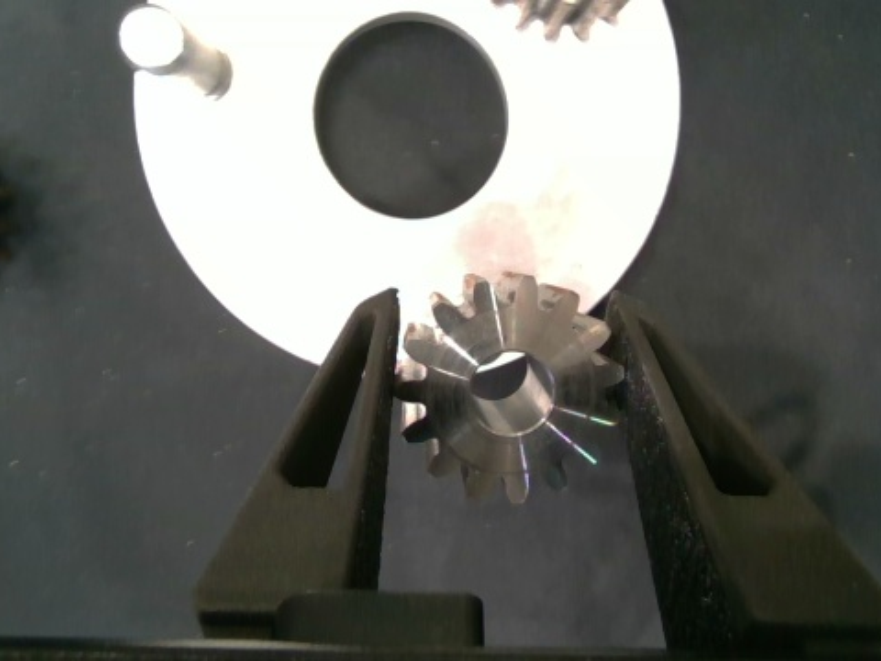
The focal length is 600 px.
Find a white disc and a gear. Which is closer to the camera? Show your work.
White disc: at (294, 254), depth ≈ 15.4 cm
Gear: at (501, 430), depth ≈ 10.7 cm
Compare the depths: 10.7 < 15.4
Closer: gear
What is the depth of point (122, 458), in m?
0.171
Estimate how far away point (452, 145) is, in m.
0.157
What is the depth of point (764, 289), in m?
0.170
